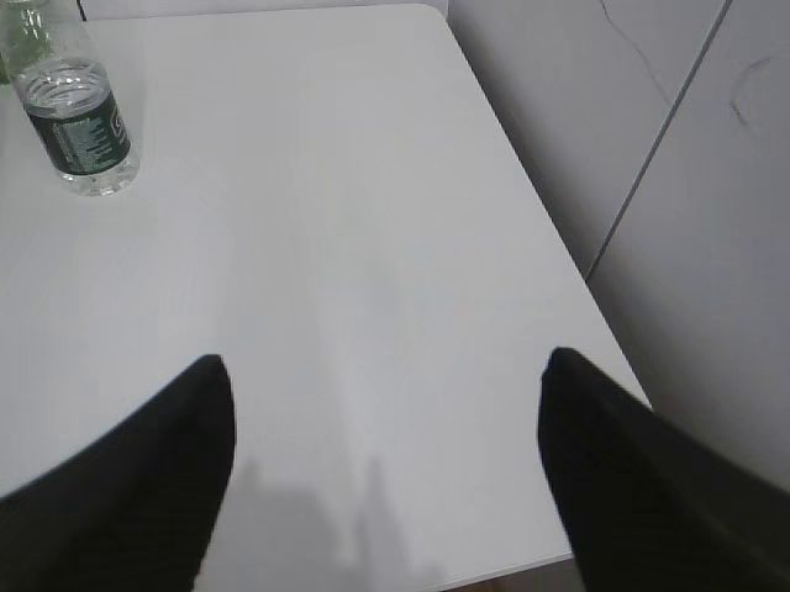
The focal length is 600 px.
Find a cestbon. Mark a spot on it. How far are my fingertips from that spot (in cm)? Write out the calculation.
Where the fingertips would meet: at (391, 400), depth ≈ 12.1 cm
Cestbon: at (78, 117), depth ≈ 40.8 cm
Ahead = object depth - fingertip depth = 40.8 - 12.1 = 28.7 cm
Right of the fingertips ≈ -21.2 cm
Down from the fingertips ≈ -13.0 cm
Distance = √(ahead² + right² + down²) = √(28.7² + (-21.2)² + (-13.0)²) = 38.0 cm
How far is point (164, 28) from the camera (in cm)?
59.0
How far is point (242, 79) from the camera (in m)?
0.55
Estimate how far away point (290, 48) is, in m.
0.58
